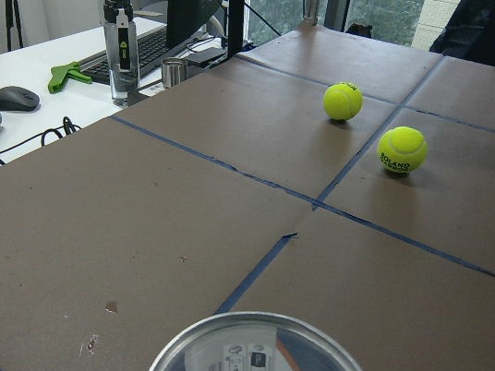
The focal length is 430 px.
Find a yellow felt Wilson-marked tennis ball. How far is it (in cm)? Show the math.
Location: (402, 151)
Edge pixels: (393, 129), (411, 170)
Size in the image = sqrt((411 - 393)**2 + (170 - 129)**2) = 45 px
Actual size ~ 6.4 cm
Depth = focal length * actual size / size in the image = 430 * 6.4 / 45 = 61.2 cm
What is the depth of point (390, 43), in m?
1.170
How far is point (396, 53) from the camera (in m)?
1.105
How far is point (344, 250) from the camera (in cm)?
50.6
